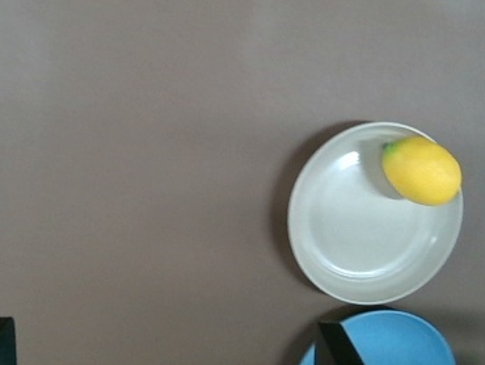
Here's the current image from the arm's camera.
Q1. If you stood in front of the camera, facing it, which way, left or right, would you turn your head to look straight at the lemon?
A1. left

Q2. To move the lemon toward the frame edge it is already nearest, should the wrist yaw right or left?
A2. left

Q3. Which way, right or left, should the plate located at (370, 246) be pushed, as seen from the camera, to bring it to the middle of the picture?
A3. left

